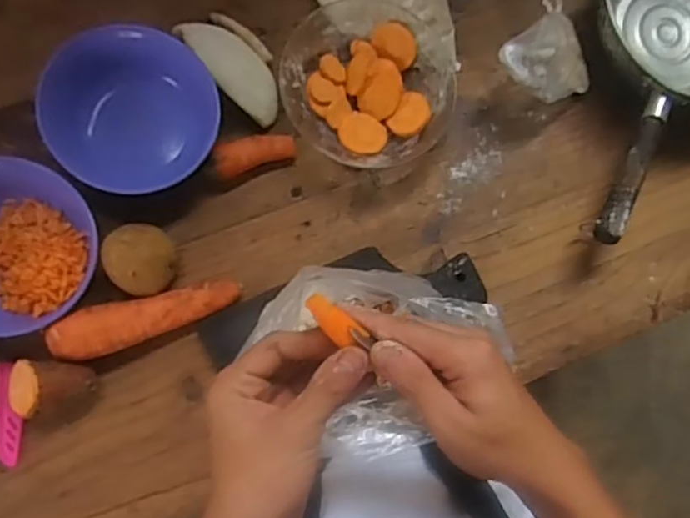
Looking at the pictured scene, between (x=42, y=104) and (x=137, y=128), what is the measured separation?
78 mm

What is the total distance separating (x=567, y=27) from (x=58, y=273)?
0.560 meters

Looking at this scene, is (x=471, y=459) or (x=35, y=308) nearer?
(x=471, y=459)

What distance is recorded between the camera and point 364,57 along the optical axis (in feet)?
2.184

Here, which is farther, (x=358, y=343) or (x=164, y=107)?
(x=164, y=107)

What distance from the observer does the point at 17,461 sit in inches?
22.54

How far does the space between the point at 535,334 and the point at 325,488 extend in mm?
298

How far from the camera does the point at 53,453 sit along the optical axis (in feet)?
1.893

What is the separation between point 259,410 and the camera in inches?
13.26

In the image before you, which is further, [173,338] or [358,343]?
[173,338]

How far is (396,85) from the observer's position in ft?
2.175

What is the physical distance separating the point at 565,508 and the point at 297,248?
385mm

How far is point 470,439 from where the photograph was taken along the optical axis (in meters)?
0.321

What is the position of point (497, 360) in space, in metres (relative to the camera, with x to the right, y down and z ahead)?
(0.083, 0.056, 0.327)

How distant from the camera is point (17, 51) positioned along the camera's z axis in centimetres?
67.7

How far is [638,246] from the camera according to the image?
2.219 feet

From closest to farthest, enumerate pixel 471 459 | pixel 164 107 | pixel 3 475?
pixel 471 459 < pixel 3 475 < pixel 164 107

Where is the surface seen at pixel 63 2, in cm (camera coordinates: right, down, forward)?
(-26.7, -24.0, 69.4)

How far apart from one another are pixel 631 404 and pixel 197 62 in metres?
1.402

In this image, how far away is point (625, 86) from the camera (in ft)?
2.333

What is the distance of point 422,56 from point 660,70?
280 millimetres

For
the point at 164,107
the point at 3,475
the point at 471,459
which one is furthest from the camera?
the point at 164,107

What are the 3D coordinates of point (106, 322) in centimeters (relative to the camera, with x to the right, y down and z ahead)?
(-20.3, 5.9, 56.8)
